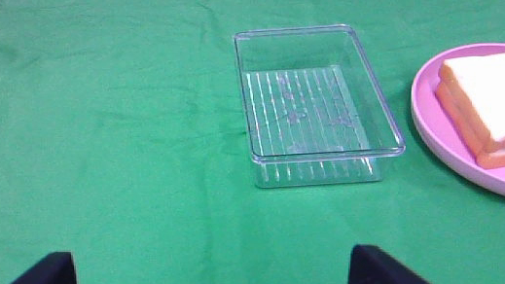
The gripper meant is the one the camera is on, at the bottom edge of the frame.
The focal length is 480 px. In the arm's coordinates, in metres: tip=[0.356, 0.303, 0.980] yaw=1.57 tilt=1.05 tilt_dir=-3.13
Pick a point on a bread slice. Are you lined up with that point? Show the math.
Bread slice: pixel (480, 88)
Going straight down, the gripper lands: below the picture
Offset right in the picture ~ 0.257 m
Offset up in the picture ~ 0.288 m
Picture right, in the arm's axes = (cos(yaw), sin(yaw)) = (cos(1.57), sin(1.57)) = (0.001, 1.000)
Picture up, in the arm's axes = (-sin(yaw), cos(yaw)) = (-1.000, 0.001)
Move = offset right * picture right + offset up * picture up = 0.257 * (0.001, 1.000) + 0.288 * (-1.000, 0.001) = (-0.288, 0.257) m
New position = tip + move = (0.356, 0.303) + (-0.288, 0.257) = (0.068, 0.560) m
Distance to move = sqrt((-0.288)**2 + 0.257**2) = 0.386 m
Lined up (within 0.02 m)? 0.386 >= 0.02, so no
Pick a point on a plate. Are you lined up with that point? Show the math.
Plate: pixel (504, 181)
Going straight down, the gripper lands: below the picture
Offset right in the picture ~ 0.249 m
Offset up in the picture ~ 0.190 m
Picture right, in the arm's axes = (cos(yaw), sin(yaw)) = (cos(1.57), sin(1.57)) = (0.001, 1.000)
Picture up, in the arm's axes = (-sin(yaw), cos(yaw)) = (-1.000, 0.001)
Move = offset right * picture right + offset up * picture up = 0.249 * (0.001, 1.000) + 0.190 * (-1.000, 0.001) = (-0.190, 0.249) m
New position = tip + move = (0.356, 0.303) + (-0.190, 0.249) = (0.166, 0.552) m
Distance to move = sqrt((-0.190)**2 + 0.249**2) = 0.313 m
Lined up (within 0.02 m)? 0.313 >= 0.02, so no
